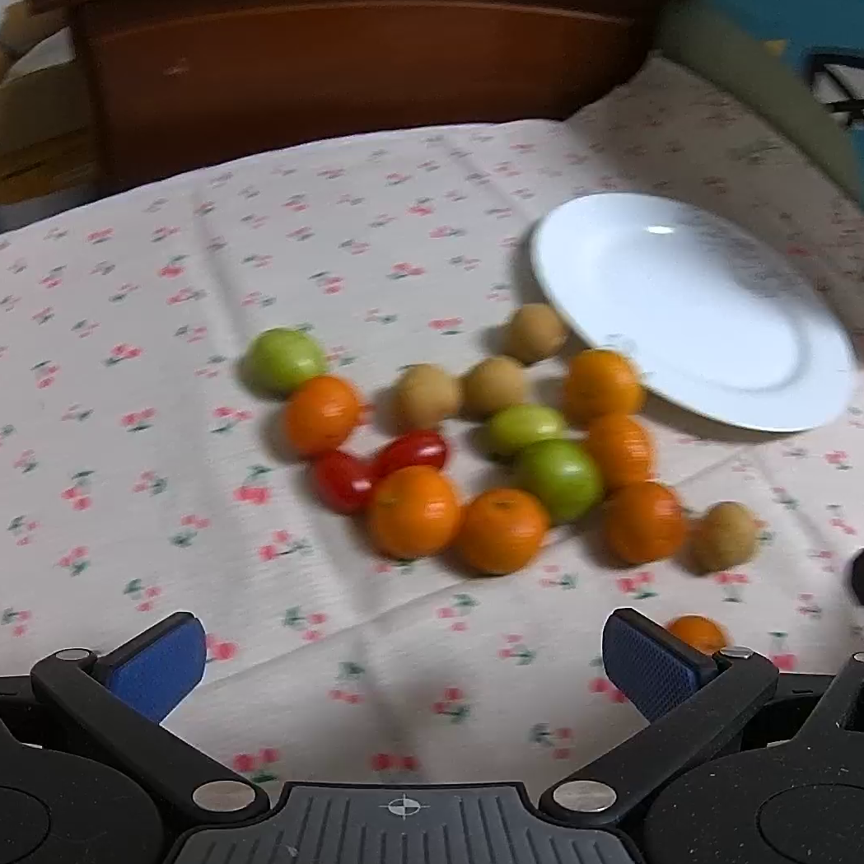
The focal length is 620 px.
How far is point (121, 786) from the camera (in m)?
0.058
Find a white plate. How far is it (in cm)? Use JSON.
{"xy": [722, 324], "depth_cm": 31.5}
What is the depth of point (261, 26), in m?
0.338
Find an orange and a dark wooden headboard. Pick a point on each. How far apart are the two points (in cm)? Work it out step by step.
Orange: pixel (502, 530), depth: about 21.2 cm
Dark wooden headboard: pixel (223, 46), depth: about 34.3 cm
Difference across the image: about 35.5 cm
Depth difference = 34.3 - 21.2 = 13.1 cm
Straight-line distance = sqrt(difference across the image^2 + depth difference^2) = sqrt(35.5^2 + 13.1^2) = 37.8 cm
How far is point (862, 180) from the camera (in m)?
0.275
